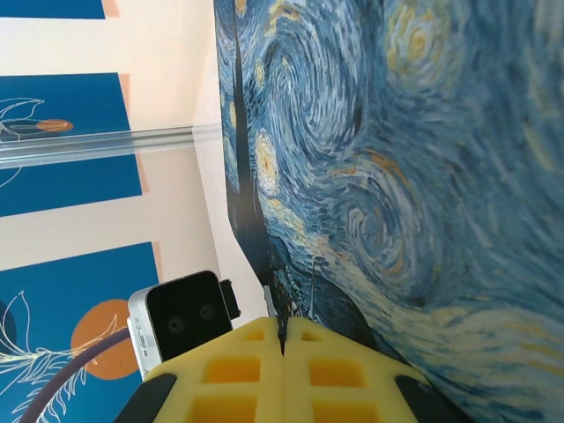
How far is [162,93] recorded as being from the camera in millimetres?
635

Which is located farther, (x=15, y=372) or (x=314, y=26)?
(x=15, y=372)

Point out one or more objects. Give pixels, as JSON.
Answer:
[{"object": "key", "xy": [269, 300]}]

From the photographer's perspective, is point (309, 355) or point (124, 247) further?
point (124, 247)

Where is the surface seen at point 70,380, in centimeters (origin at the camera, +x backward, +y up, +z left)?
(-68.6, -33.8, 41.9)

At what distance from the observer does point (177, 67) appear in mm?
560

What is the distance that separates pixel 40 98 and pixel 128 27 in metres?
0.230

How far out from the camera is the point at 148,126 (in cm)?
76.5

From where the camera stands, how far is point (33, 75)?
1.633ft

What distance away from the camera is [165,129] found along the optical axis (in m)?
0.799

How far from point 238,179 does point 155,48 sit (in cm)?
43.6

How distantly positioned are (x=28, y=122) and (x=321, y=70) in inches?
29.14

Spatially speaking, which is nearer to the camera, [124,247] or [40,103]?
[40,103]

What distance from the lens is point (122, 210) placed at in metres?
0.769

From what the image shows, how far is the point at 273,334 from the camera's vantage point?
80mm

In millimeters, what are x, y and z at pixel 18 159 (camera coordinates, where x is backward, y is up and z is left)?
(-709, 109, 541)

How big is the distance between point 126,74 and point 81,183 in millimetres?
321

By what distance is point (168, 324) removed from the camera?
0.553 ft
